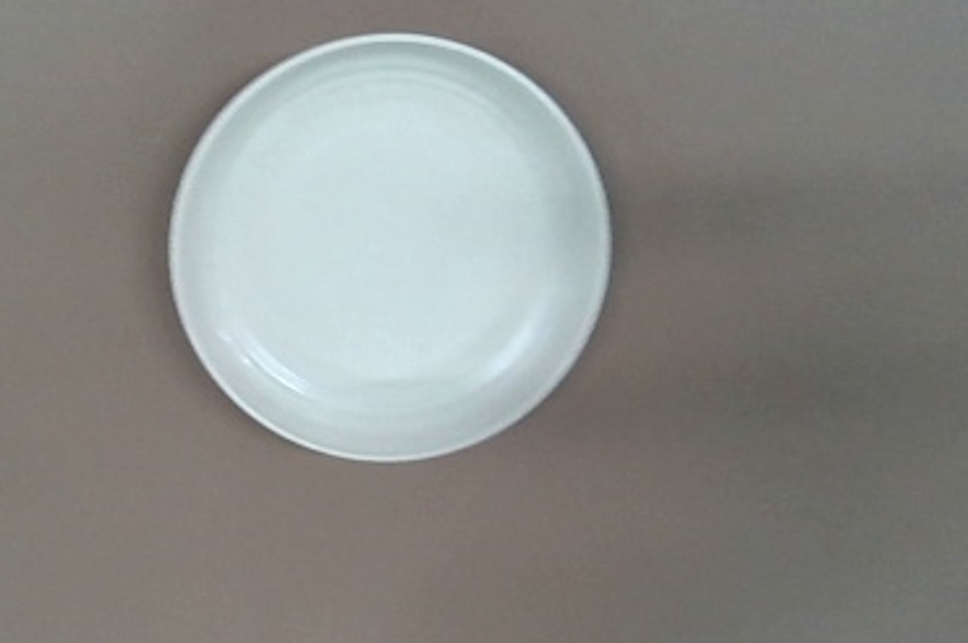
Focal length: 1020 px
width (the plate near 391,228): 0.197 meters
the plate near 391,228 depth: 0.473 meters
